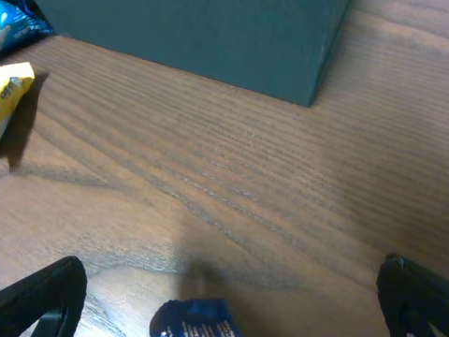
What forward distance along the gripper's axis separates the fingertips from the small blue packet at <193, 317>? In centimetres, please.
About 1.1 centimetres, forward only.
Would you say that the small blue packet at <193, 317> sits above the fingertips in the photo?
No.
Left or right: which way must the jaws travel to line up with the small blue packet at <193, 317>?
Going by the photo, left.
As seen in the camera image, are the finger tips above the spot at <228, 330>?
Yes.
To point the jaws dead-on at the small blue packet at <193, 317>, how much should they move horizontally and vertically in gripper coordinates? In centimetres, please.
Go 1.4 centimetres to the left and 3.1 centimetres down.
